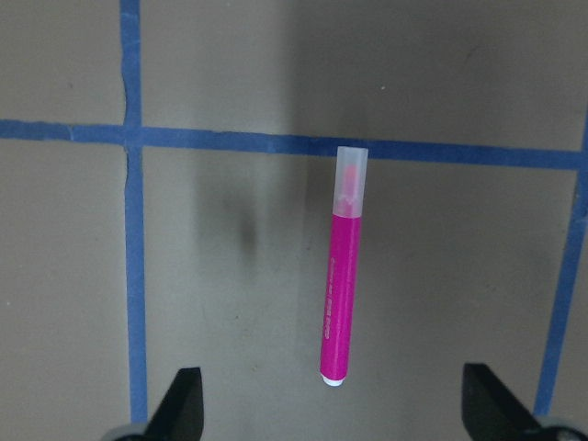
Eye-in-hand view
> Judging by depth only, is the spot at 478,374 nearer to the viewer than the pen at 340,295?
yes
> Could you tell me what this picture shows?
A bright pink pen-like stick with a pale, see-through end lies on a grey surface marked with blue lines, with dark gripper tips at the bottom edge.
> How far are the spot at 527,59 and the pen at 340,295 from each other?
5.8 in
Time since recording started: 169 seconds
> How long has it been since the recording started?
It has been 169 seconds since the recording started.
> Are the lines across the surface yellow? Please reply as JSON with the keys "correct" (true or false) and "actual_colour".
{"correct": false, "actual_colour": "blue"}
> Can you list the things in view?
A pink pen-like stick, blue lines on a grey surface, and dark gripper tips.
